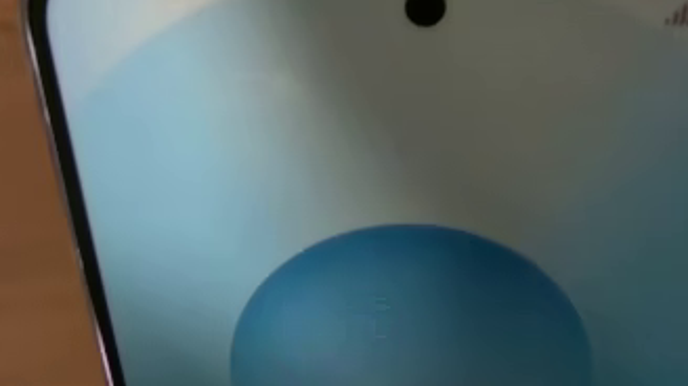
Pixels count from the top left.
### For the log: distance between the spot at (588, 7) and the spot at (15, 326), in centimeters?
21.7

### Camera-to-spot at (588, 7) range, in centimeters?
6.0

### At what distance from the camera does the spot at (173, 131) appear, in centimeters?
6.7

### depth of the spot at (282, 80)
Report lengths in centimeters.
6.5

